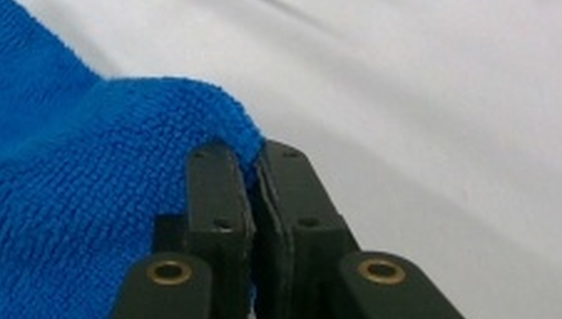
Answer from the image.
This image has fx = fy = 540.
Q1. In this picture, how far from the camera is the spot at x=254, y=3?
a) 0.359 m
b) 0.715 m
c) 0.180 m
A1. c

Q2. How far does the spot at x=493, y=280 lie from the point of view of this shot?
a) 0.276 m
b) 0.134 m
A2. b

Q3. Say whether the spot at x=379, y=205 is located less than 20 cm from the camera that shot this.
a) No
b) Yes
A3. b

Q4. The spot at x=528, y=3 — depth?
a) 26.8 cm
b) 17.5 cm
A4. b

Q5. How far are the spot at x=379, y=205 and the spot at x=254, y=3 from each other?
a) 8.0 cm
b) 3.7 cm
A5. a

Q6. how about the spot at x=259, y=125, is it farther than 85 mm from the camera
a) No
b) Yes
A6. b

